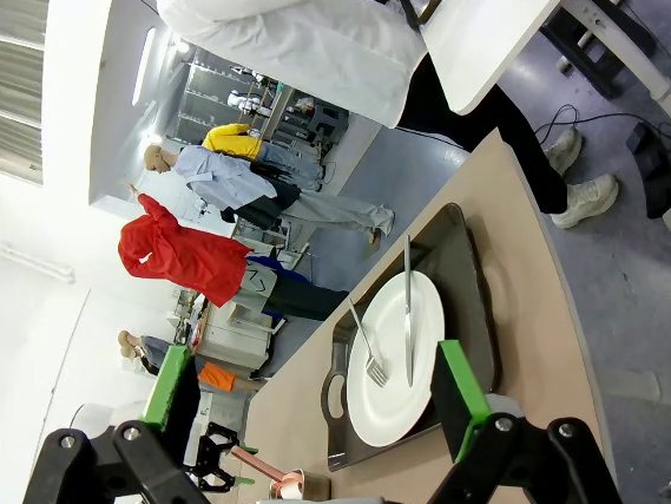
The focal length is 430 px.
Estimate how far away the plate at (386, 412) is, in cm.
61.7
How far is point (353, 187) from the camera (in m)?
3.831
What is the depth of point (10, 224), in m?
4.297
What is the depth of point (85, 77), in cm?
341.0
